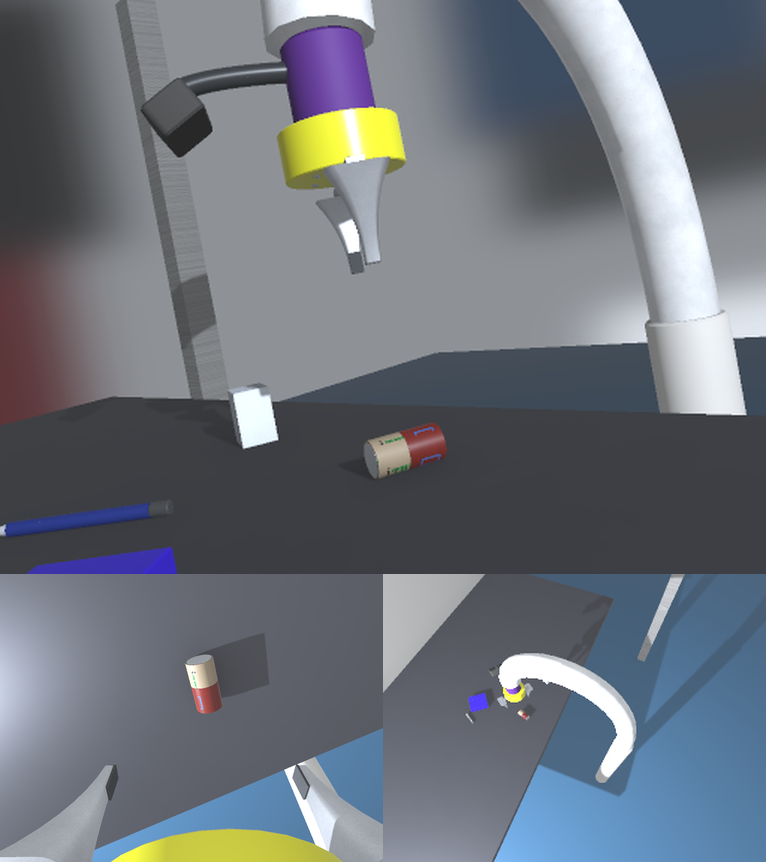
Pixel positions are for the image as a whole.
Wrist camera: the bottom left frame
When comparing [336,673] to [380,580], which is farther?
[336,673]

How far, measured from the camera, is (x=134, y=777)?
32.6cm

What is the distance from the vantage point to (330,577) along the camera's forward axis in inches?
8.18

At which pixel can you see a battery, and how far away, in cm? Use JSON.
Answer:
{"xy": [204, 683], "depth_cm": 23.0}

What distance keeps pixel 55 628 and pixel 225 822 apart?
1470 millimetres

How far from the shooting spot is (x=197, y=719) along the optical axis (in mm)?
279

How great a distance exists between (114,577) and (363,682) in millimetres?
251

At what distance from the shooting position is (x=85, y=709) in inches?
10.90

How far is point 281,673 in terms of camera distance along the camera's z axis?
25.0cm

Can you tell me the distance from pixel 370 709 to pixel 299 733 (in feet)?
0.244

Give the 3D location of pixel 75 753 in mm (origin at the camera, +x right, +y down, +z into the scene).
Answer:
(-140, 42, 308)

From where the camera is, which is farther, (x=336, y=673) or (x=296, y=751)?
(x=296, y=751)

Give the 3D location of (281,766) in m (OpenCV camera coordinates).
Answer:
(0.110, 0.059, 0.311)

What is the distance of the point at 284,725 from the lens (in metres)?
0.281

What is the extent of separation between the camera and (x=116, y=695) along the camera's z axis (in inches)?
10.53

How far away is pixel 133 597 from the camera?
0.219 metres

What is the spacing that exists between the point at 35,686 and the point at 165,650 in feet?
0.466
